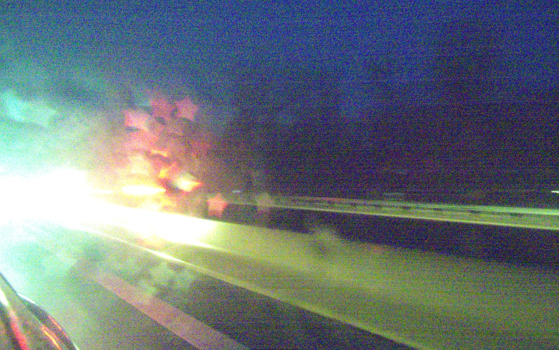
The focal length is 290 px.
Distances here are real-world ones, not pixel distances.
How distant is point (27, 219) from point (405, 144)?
39663 mm

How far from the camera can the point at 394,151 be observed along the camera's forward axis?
40.0 metres

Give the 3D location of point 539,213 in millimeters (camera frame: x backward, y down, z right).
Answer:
(-15749, 2088, 14309)

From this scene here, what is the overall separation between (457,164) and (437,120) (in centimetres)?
408

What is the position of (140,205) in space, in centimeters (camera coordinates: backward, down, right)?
(-817, 87, -379)

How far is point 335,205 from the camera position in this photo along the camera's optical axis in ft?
17.0

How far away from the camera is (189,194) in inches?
330

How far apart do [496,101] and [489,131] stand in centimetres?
240

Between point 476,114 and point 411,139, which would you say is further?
point 411,139

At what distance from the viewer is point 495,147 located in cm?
2242

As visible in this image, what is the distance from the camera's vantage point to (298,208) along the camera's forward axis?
18.9ft

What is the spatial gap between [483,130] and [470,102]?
423 centimetres

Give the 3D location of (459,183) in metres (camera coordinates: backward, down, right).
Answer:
(-28.09, 0.93, 17.85)

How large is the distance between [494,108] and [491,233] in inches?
891

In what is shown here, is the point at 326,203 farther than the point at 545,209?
No

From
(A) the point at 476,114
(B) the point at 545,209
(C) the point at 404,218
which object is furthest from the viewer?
(A) the point at 476,114

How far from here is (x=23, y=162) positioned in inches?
161

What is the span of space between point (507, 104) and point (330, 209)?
21591 millimetres

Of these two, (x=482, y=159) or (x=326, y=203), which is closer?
(x=326, y=203)

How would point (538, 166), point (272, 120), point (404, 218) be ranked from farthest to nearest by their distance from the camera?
point (272, 120) → point (538, 166) → point (404, 218)

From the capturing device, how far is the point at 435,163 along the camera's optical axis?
2613 cm

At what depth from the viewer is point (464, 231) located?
364cm

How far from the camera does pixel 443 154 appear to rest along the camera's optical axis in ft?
85.1
